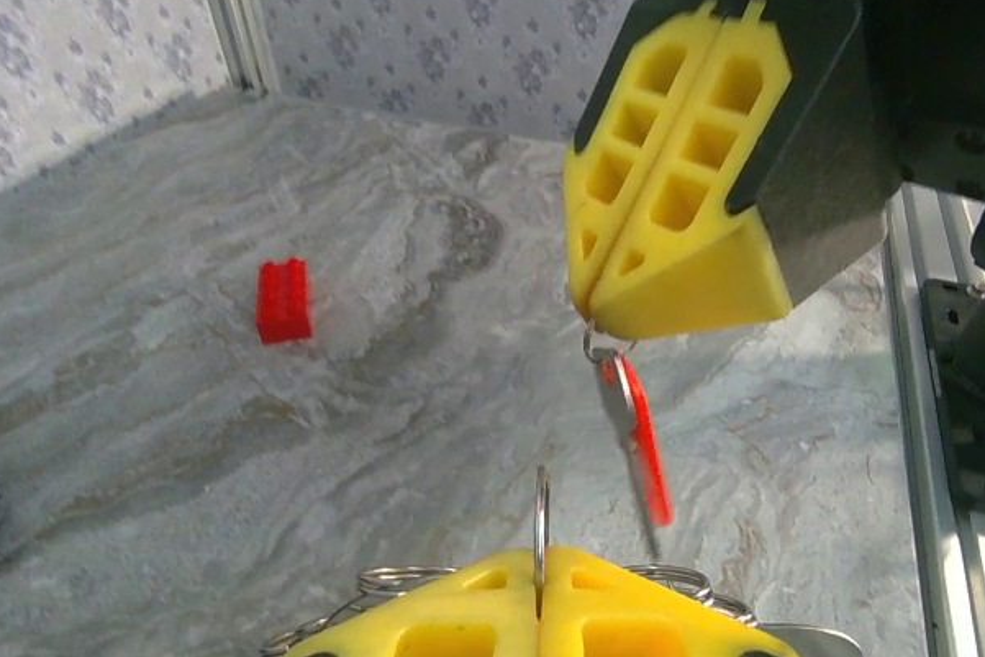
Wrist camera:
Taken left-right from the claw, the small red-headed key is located 2.1 centimetres right.
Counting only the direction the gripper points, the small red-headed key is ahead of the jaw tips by 6.2 centimetres.
